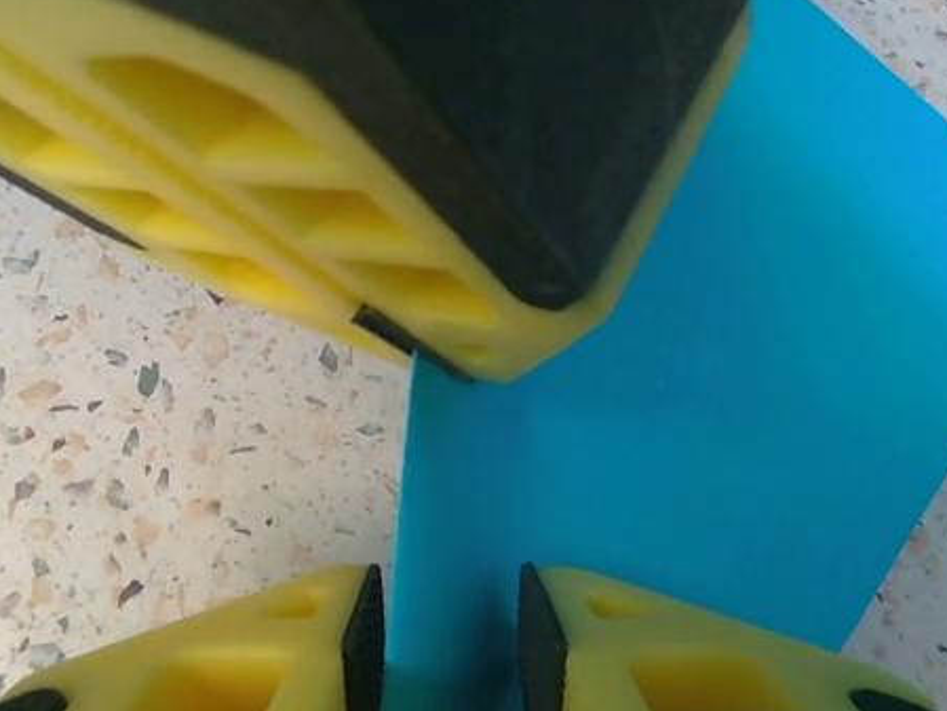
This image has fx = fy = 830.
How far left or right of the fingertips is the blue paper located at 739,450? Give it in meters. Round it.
right: 0.05
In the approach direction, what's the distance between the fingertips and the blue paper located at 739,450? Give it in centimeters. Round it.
4
